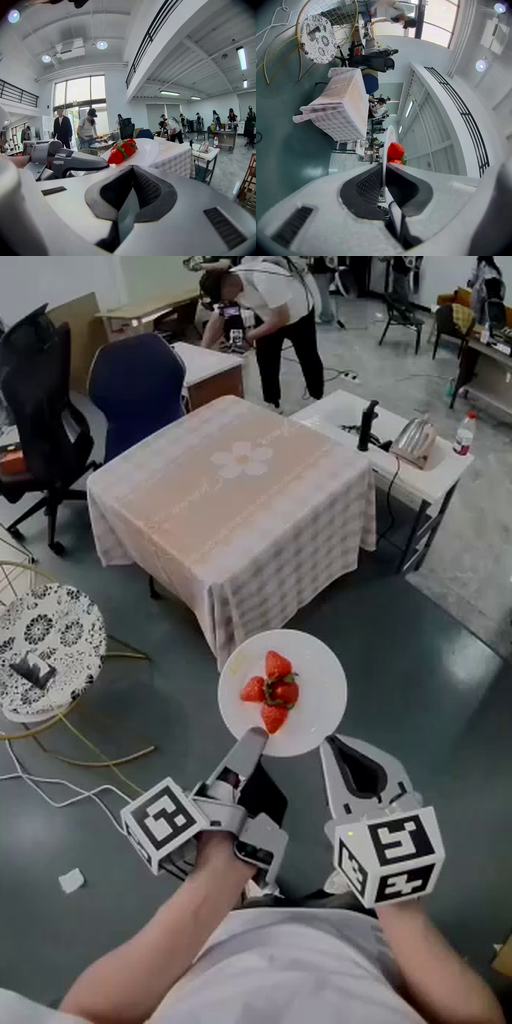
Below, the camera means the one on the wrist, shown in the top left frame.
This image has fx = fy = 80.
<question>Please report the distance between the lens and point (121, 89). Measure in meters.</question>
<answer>4.284 m</answer>
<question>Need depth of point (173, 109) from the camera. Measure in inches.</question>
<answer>198.7 in</answer>
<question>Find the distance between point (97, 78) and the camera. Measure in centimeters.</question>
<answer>424.0 cm</answer>
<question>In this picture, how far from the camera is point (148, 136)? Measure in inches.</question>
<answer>67.6 in</answer>
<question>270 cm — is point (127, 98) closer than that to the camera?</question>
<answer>no</answer>
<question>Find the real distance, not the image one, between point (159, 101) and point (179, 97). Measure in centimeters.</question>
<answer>143.8 cm</answer>
